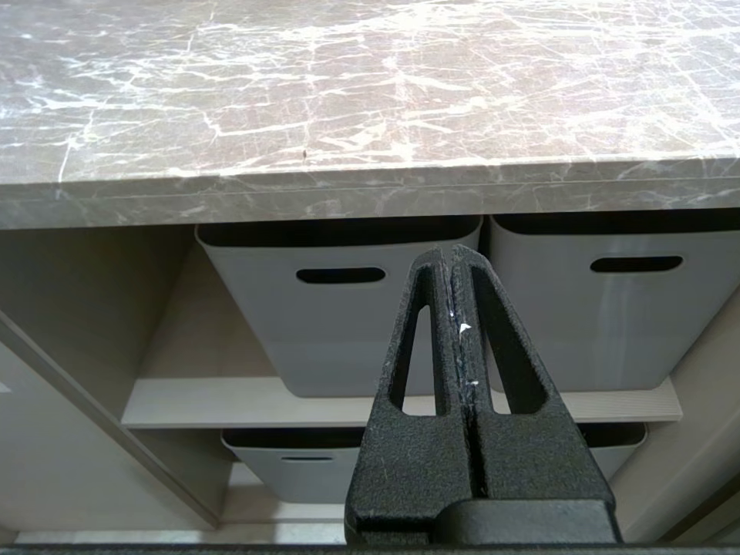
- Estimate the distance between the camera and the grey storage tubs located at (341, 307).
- About 19.1in
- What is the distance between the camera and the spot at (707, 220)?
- About 15.5in
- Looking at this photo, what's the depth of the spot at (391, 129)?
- About 11.8in
